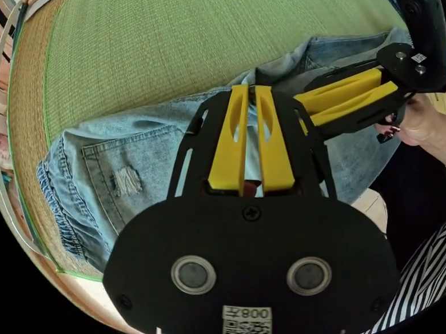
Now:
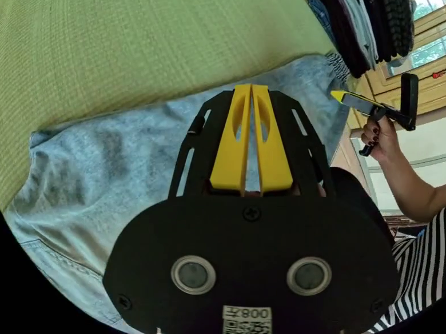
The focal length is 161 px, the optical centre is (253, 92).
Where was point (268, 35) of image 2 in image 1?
[357, 10]
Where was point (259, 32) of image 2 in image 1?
[351, 8]
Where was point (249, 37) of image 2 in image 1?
[346, 10]
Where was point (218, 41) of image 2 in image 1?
[330, 9]
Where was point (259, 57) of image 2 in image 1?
[354, 22]
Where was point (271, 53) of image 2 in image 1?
[361, 21]
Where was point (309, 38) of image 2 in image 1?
[383, 18]
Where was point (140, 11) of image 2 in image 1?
out of view
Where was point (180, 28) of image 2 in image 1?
out of view
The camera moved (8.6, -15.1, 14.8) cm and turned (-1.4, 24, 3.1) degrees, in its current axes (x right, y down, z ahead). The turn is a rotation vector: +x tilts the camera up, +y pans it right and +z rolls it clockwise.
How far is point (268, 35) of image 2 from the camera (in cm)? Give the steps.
In image 1: (357, 10)
Lens distortion: too large to triangulate
Depth by eye ~ 34.2 cm
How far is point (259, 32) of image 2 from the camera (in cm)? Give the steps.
In image 1: (351, 8)
Lens distortion: too large to triangulate
Depth by eye ~ 32.8 cm
